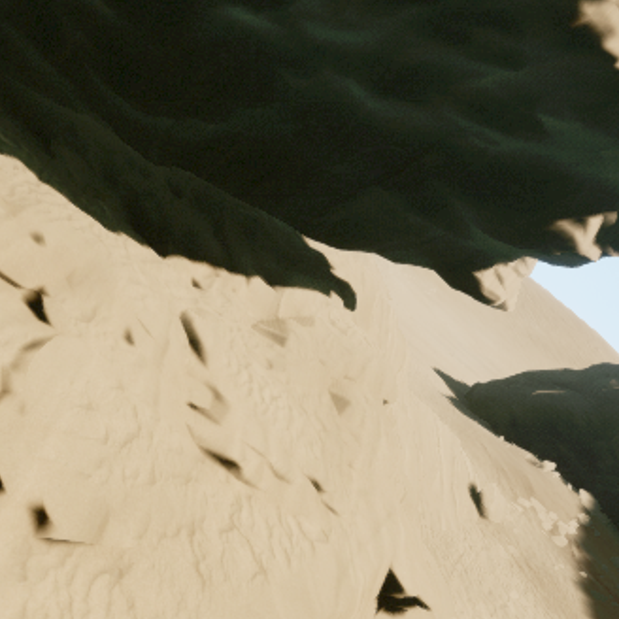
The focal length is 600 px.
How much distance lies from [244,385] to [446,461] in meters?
23.1

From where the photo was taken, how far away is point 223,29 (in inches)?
376

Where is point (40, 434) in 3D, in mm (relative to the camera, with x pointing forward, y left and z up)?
(6162, 2789, -1272)

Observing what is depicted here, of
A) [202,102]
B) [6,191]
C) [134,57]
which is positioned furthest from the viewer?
[202,102]

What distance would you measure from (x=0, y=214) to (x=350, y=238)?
11328 mm

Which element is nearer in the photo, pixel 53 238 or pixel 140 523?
pixel 140 523

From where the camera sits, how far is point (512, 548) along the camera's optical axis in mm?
30302

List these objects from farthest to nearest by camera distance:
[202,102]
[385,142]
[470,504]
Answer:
[470,504], [385,142], [202,102]

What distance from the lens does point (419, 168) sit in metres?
13.4

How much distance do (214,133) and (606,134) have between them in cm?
750

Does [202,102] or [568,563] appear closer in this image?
[202,102]

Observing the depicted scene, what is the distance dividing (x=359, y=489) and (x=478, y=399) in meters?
44.3

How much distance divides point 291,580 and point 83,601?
309cm

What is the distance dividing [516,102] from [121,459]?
8500 millimetres

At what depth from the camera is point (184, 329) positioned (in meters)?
10.7

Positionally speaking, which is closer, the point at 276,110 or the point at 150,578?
the point at 150,578

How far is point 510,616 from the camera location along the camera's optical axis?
25.2 meters

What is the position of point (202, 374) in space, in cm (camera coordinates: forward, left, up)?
(993, 178, -103)

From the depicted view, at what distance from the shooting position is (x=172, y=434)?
26.7 ft

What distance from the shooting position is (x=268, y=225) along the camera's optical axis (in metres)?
19.2

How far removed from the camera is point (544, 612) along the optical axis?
2765 cm

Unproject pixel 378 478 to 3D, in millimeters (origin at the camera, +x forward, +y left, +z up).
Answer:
(11910, -1228, -3102)

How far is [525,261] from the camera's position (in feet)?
58.9
